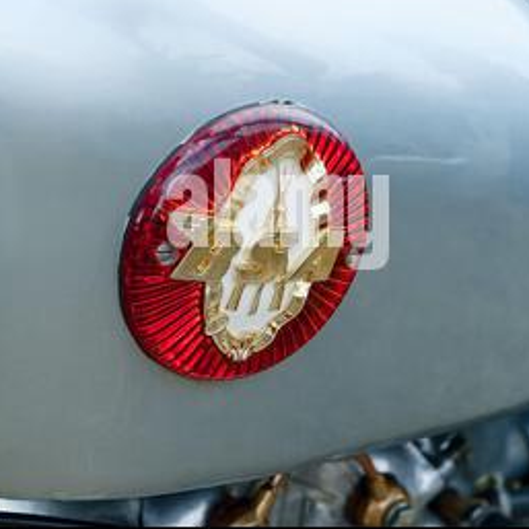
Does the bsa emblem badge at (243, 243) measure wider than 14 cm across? Nope.
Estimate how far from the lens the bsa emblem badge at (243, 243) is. 65.2 cm.
